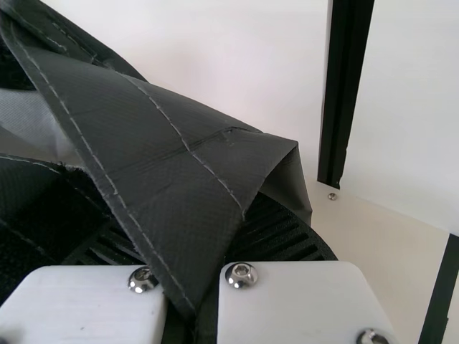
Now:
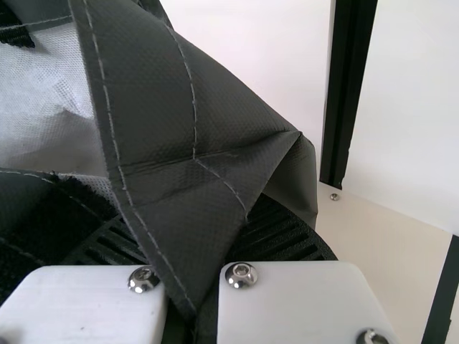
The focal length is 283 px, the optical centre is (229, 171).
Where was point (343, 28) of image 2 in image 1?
[341, 28]
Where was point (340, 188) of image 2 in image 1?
[338, 188]
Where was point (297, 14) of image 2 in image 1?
[294, 14]
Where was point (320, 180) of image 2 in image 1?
[318, 180]
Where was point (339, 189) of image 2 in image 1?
[337, 189]
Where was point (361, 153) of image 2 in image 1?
[359, 153]
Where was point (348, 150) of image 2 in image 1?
[346, 149]
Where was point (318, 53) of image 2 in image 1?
[315, 53]
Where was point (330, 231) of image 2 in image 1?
[328, 231]
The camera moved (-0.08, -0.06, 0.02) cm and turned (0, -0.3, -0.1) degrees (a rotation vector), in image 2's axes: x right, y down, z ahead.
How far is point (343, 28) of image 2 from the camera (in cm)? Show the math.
Same point in image 1: (341, 28)
Lens distortion: small
Corrected for the turn = (341, 28) rotated by (0, 0.3, 0.1) degrees = (343, 28)
Disparity in x = 343 − 343 = 0 px, too small to triangulate
Depth by eye ≈ 29.0 cm
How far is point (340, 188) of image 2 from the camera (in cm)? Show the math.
Same point in image 1: (338, 188)
Lens distortion: small
Corrected for the turn = (338, 188) rotated by (0, 0.3, 0.1) degrees = (340, 188)
Disparity in x = 340 − 340 = 0 px, too small to triangulate
Depth by eye ≈ 46.0 cm
